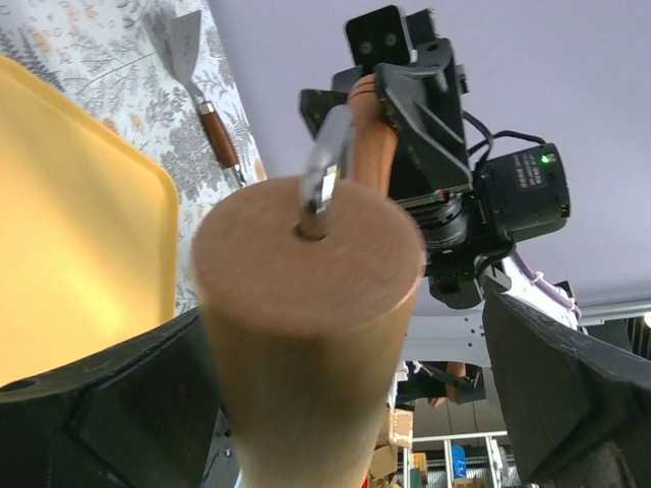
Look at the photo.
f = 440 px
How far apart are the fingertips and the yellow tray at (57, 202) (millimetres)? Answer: About 299 millimetres
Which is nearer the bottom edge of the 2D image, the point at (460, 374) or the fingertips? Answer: The point at (460, 374)
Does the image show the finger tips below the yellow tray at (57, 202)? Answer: Yes
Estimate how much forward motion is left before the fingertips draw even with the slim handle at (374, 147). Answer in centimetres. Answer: About 5.7 centimetres
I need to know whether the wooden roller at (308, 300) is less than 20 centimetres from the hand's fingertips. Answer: Yes
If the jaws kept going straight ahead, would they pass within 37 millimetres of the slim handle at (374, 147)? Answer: Yes
